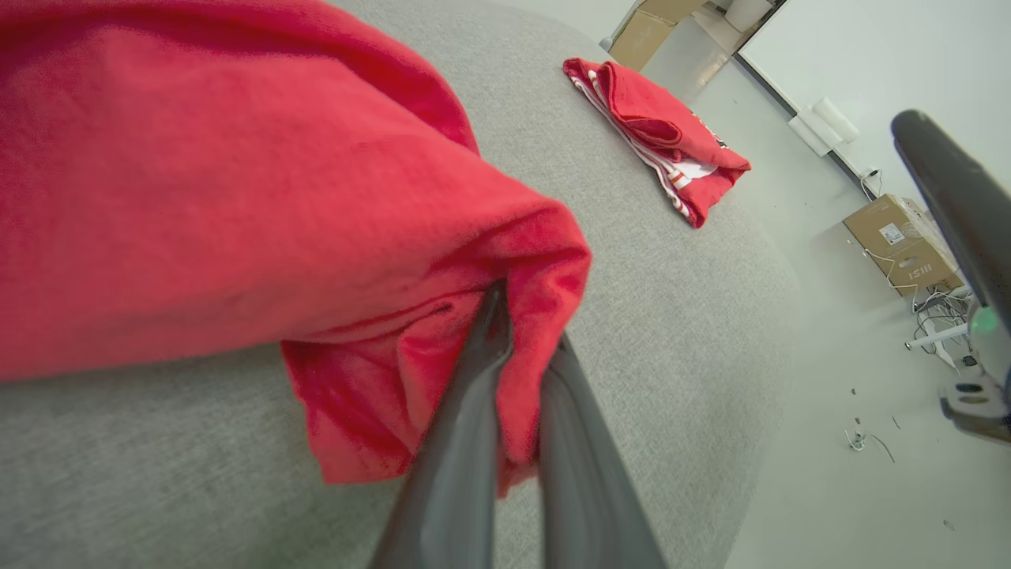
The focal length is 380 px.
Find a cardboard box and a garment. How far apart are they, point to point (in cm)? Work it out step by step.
Cardboard box: pixel (893, 227), depth ≈ 228.8 cm
Garment: pixel (700, 168), depth ≈ 35.9 cm
Gap in the image plane ≈ 221.8 cm
Depth gap = 228.8 − 35.9 = 192.9 cm
Total distance = √(gap in the image plane² + depth gap²) = √(221.8² + 192.9²) = 293.9 cm
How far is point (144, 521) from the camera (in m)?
0.086
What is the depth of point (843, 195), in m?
2.727
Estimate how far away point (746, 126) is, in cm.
234.8
